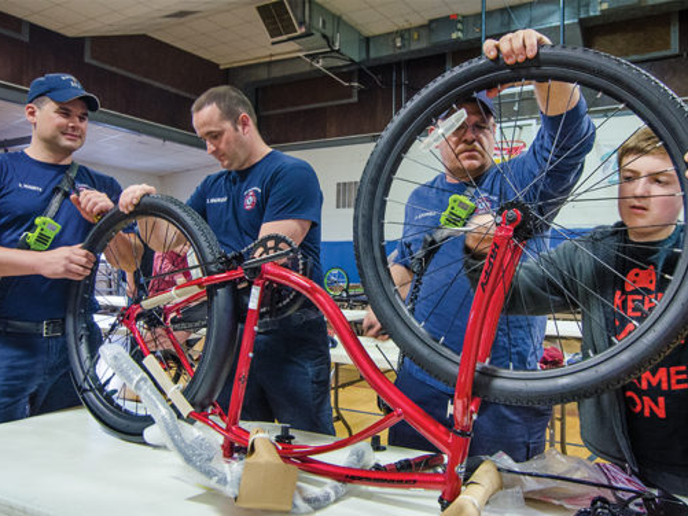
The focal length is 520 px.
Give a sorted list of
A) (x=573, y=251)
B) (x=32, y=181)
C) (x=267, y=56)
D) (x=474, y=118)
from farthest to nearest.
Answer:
(x=267, y=56) → (x=32, y=181) → (x=474, y=118) → (x=573, y=251)

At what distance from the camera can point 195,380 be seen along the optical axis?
3.89 ft

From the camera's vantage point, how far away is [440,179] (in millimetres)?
1587

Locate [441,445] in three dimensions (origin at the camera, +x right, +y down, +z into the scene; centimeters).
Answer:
(17, 33, 90)

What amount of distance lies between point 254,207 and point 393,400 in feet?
2.76

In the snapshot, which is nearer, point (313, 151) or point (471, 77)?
point (471, 77)

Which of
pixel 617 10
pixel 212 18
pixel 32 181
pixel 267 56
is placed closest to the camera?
pixel 32 181

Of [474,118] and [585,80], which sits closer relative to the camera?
[585,80]

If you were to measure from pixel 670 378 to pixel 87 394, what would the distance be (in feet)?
4.68

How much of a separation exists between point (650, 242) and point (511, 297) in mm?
300

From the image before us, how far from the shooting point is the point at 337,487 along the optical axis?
98 centimetres

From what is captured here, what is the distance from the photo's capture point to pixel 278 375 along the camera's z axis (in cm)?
156

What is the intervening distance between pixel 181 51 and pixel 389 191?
9.35 metres

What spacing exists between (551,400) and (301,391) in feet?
2.90

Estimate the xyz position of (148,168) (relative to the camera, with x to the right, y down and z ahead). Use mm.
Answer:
(-4314, -1994, 11582)

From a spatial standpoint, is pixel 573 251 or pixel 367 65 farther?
pixel 367 65

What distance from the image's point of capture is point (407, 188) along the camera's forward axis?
7647 millimetres

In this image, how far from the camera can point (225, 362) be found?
46.3 inches

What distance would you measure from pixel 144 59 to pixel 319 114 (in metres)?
3.06

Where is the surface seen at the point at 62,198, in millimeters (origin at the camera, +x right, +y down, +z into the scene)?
(-963, -205, 1801)

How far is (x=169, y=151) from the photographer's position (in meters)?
10.1

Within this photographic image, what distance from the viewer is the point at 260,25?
7.99 m

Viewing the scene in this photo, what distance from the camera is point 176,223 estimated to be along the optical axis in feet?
4.18
